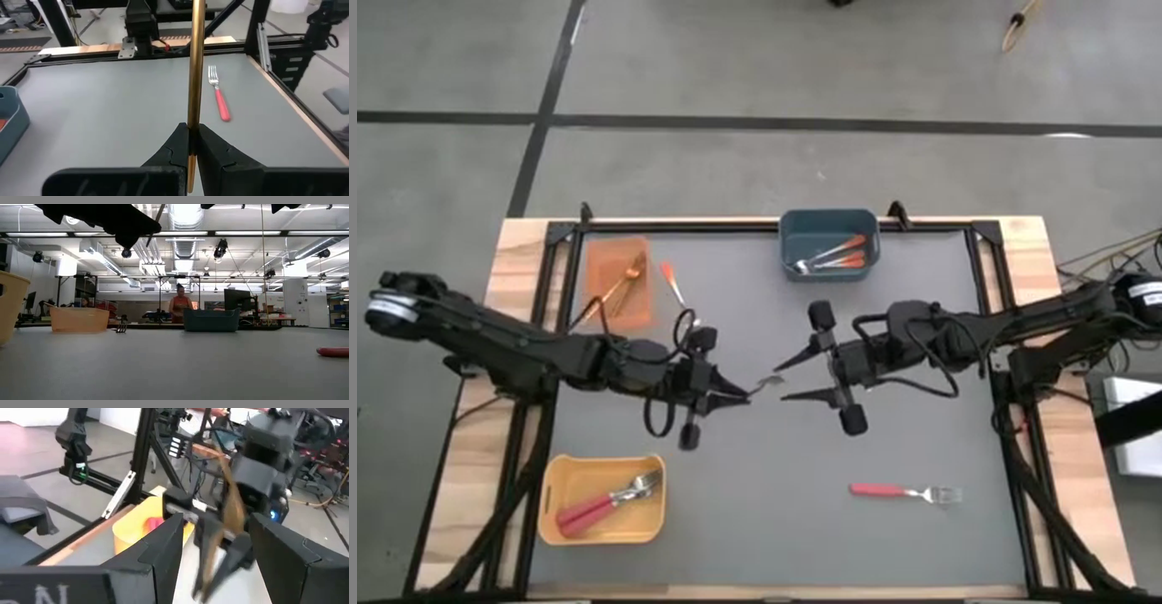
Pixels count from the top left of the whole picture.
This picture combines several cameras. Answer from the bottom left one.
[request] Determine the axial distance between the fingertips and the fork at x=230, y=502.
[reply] The fork at x=230, y=502: 10.7 cm.
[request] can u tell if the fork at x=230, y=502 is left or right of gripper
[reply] Right, no doubt.
